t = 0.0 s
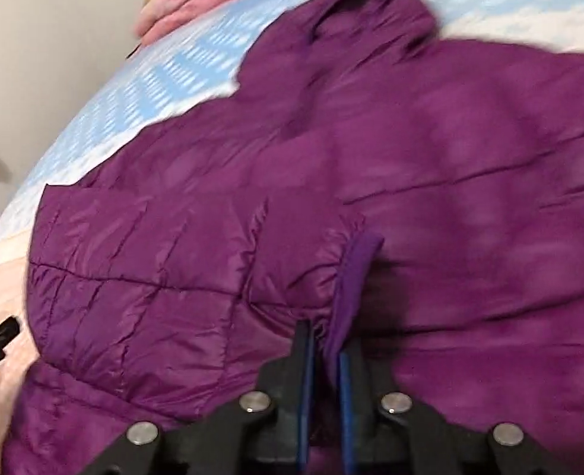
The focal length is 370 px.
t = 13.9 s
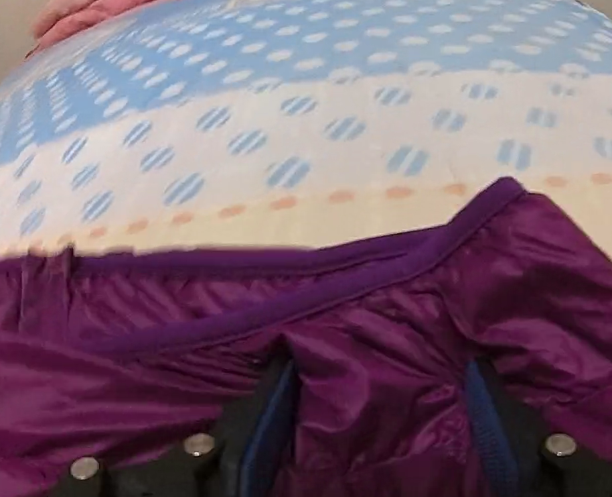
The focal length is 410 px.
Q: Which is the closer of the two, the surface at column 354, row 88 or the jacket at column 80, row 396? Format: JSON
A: {"estimate": "jacket at column 80, row 396"}
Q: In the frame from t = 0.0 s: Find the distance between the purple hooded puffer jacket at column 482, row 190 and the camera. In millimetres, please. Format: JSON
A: {"estimate_mm": 157}
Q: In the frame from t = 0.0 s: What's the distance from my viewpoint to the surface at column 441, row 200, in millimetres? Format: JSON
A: {"estimate_mm": 165}
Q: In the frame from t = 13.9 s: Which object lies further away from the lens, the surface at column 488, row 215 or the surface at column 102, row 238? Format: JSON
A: {"estimate": "surface at column 102, row 238"}
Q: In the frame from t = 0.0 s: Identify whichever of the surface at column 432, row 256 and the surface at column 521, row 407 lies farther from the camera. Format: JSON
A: {"estimate": "surface at column 432, row 256"}
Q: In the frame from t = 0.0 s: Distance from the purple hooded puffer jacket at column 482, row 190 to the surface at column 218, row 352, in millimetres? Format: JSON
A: {"estimate_mm": 145}
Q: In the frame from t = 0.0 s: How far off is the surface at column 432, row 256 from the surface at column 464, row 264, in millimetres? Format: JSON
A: {"estimate_mm": 15}
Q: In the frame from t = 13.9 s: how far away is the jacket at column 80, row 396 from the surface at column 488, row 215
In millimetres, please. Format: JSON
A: {"estimate_mm": 186}
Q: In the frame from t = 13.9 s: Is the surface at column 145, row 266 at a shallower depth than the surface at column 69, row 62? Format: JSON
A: {"estimate": true}
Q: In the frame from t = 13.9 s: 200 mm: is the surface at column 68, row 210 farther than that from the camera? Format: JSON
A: {"estimate": true}
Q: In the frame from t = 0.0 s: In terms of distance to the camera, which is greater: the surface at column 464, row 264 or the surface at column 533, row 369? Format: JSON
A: {"estimate": "surface at column 464, row 264"}
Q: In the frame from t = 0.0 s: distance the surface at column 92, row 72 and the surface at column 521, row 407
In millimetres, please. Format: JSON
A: {"estimate_mm": 2537}
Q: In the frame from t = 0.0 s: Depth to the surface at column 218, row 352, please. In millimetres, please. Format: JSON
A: {"estimate_mm": 152}
